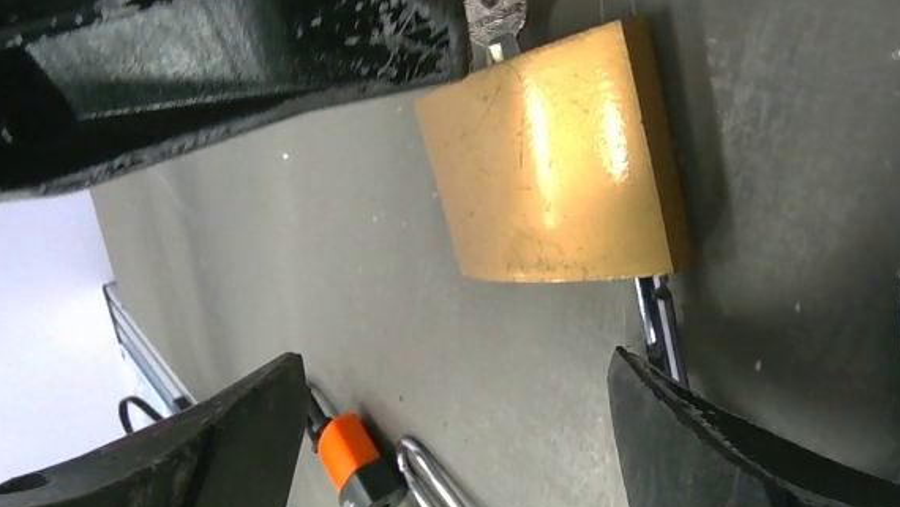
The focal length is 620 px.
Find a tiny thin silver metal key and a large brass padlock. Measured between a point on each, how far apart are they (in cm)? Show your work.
Tiny thin silver metal key: pixel (498, 13), depth ≈ 14.7 cm
Large brass padlock: pixel (550, 141), depth ≈ 12.9 cm
Offset across the image ≈ 3.6 cm
Depth offset = 14.7 - 12.9 = 1.8 cm
Total distance = √(offset across the image² + depth offset²) = √(3.6² + 1.8²) = 4.0 cm
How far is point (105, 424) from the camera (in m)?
0.751
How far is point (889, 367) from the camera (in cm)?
11.1
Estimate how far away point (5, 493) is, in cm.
6.9
